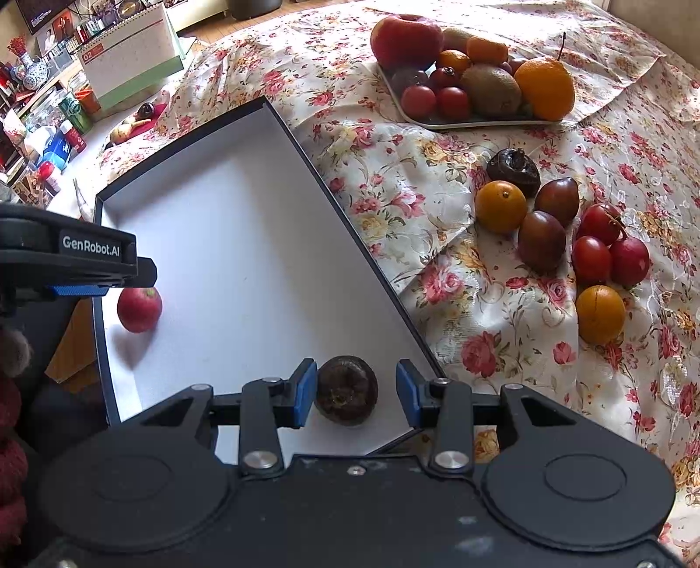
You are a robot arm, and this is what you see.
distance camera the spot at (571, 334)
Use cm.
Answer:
16.3 centimetres.
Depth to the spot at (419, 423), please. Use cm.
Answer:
9.0 centimetres.
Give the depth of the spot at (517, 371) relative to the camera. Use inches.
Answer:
7.0 inches.
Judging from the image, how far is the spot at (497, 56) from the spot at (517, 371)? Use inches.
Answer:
11.4 inches.
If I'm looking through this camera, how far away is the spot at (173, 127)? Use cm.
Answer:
45.0 centimetres.
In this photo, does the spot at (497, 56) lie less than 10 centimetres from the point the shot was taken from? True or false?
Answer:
False.
